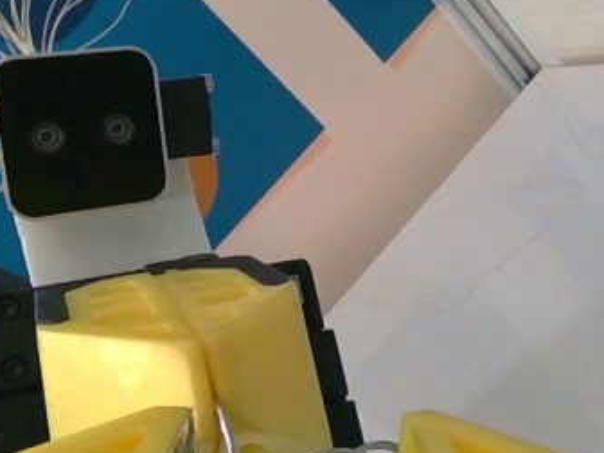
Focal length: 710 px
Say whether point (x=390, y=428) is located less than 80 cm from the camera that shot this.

yes

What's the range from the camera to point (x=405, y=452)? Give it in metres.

around 0.09 m

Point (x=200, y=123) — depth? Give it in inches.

around 8 in

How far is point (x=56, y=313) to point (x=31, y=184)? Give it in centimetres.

around 6 cm

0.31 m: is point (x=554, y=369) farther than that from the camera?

yes

